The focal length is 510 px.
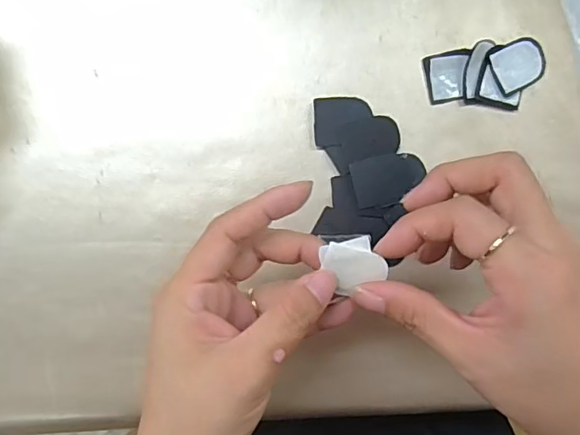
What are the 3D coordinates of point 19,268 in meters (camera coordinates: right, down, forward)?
(-0.161, 0.031, 0.304)

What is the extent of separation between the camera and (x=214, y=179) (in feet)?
0.98

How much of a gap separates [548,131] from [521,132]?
17 mm

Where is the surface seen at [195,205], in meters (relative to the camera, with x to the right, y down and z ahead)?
(-0.056, -0.007, 0.299)

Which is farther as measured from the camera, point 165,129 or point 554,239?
point 165,129

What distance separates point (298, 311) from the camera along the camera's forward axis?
21.5 centimetres

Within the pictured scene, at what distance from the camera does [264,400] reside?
20.9cm

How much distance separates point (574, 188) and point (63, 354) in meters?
0.32

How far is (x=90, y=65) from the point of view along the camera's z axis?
29.9cm

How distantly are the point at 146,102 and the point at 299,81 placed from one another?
0.09 meters

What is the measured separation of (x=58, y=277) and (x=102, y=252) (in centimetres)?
3.2

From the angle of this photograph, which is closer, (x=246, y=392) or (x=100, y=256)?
(x=246, y=392)

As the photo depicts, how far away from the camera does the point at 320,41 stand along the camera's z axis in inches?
11.71

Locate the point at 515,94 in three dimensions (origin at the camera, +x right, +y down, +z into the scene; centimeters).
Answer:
(13.0, -7.1, 29.6)

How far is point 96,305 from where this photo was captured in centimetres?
30.4

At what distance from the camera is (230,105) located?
30.1cm

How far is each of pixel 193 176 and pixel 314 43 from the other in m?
0.10

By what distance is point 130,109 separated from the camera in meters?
0.30

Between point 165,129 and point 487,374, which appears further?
point 165,129

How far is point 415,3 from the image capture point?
29.7cm

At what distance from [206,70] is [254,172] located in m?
0.07
